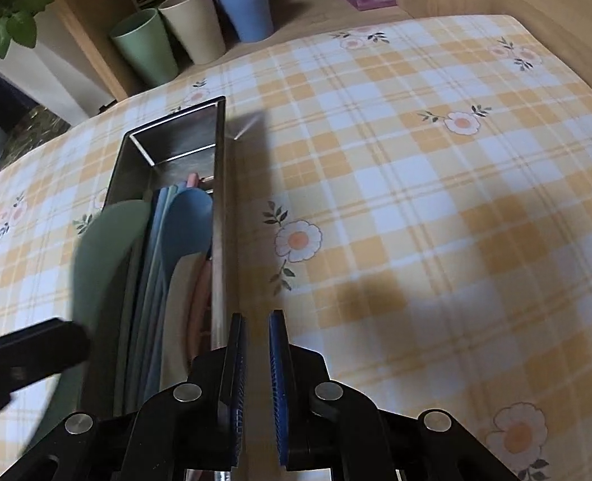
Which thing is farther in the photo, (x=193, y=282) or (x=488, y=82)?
(x=488, y=82)

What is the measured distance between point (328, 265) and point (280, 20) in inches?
17.21

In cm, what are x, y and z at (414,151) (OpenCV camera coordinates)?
(8.8, -6.5, 24.0)

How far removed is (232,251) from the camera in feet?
0.68

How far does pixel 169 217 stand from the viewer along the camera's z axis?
0.21 meters

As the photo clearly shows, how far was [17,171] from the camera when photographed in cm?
38.0

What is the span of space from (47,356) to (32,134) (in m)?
0.61

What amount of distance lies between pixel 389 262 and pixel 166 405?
157 mm

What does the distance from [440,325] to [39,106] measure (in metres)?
0.79

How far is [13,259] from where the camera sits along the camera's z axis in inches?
10.92

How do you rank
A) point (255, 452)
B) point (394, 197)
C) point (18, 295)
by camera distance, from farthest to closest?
point (18, 295) > point (394, 197) > point (255, 452)

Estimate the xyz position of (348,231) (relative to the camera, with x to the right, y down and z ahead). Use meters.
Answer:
(0.033, -0.006, 0.215)

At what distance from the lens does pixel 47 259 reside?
263 mm

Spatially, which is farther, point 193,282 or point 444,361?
point 193,282

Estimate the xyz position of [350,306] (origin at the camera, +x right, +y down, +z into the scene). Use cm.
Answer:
(3.1, 3.7, 18.9)

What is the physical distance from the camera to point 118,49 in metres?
0.35

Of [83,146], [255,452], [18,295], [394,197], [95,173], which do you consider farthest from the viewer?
[83,146]

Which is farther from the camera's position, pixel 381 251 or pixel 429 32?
pixel 429 32

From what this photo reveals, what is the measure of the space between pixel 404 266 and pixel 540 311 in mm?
90

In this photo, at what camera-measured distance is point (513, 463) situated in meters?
0.12

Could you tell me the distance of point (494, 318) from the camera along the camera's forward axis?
0.17m

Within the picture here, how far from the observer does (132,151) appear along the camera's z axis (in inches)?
10.31

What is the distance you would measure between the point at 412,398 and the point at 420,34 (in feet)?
1.20
